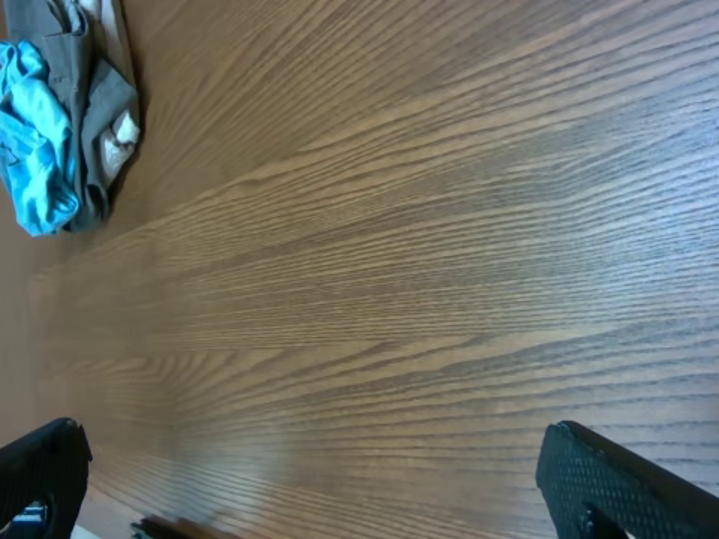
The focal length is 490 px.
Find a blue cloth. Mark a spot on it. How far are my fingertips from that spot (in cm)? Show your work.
Where the fingertips would meet: pixel (312, 445), depth ≈ 9.5 cm
Blue cloth: pixel (29, 125), depth ≈ 62.3 cm
Ahead = object depth − fingertip depth = 62.3 − 9.5 = 52.8 cm
Right of the fingertips ≈ -36.7 cm
Down from the fingertips ≈ -21.9 cm
Total distance = √(ahead² + right² + down²) = √(52.8² + (-36.7)² + (-21.9)²) = 67.9 cm
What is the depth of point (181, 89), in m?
0.526
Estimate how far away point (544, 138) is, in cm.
27.0
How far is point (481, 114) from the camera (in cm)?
29.4
